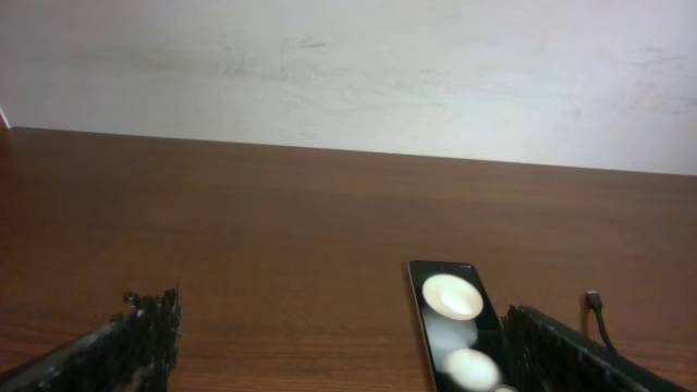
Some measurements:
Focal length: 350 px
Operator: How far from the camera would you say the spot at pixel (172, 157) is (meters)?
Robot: 0.556 m.
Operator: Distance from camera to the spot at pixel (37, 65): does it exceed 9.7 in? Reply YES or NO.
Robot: YES.
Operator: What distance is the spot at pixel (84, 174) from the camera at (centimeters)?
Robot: 48.8 cm.
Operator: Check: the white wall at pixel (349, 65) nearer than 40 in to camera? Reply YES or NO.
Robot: YES.
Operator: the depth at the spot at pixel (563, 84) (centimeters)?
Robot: 57.6 cm.
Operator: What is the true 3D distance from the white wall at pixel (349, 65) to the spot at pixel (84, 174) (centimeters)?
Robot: 41.7 cm.
